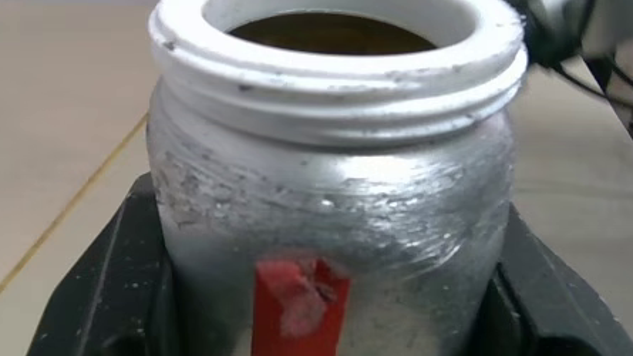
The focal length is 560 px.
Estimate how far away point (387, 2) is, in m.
0.071
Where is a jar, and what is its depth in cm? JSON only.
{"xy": [325, 271], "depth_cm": 5.7}
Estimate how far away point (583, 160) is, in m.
0.385
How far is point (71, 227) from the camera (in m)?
0.352
